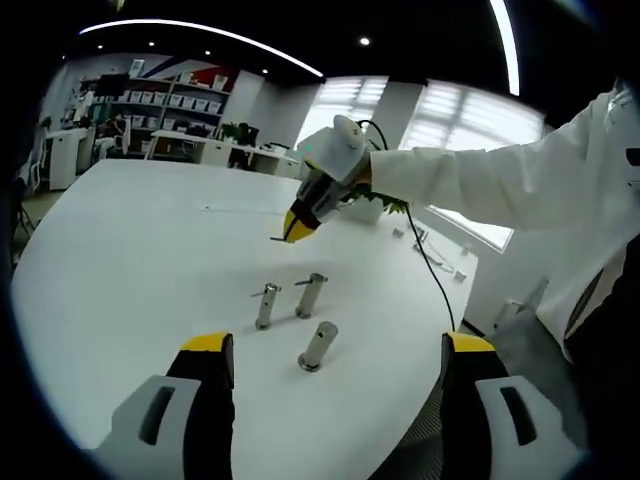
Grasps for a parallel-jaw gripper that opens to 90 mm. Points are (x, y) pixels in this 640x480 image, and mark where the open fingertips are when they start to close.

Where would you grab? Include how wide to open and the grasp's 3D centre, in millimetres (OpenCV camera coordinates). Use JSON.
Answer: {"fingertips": [[293, 346], [342, 346]], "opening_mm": 55, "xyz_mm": [-15, 106, 200]}

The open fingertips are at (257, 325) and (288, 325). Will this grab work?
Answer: No

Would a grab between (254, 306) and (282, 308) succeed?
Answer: Yes

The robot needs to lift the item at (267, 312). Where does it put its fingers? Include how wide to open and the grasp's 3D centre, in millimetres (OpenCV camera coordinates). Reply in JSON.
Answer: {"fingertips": [[256, 292], [281, 322]], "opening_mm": 52, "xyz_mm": [-75, 71, 226]}

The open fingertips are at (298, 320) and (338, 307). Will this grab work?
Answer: No

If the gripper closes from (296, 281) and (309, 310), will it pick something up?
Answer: Yes

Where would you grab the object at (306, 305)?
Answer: [[291, 286], [328, 307]]

